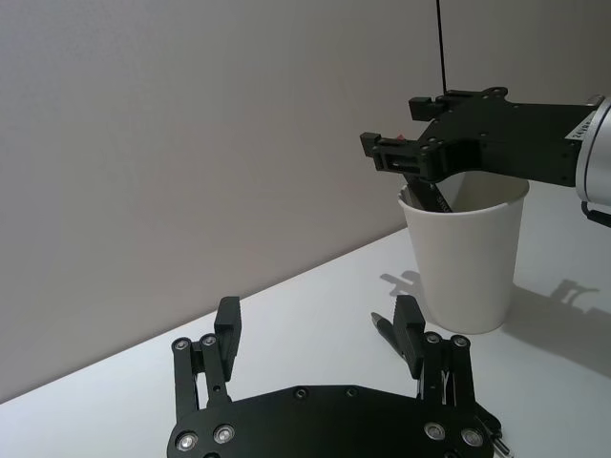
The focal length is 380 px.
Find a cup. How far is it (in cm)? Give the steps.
Location: (465, 248)
Opposite edges: (412, 243), (514, 259)
Span in the image = √((514 − 412)² + (259 − 243)²) = 103 px
Actual span ≈ 7.2 cm
Distance from the camera = focal length × actual span ÷ span in the image = 380 × 7.2 ÷ 103 = 26.6 cm
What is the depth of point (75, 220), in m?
0.330
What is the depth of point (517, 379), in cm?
25.1
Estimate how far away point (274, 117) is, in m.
0.371
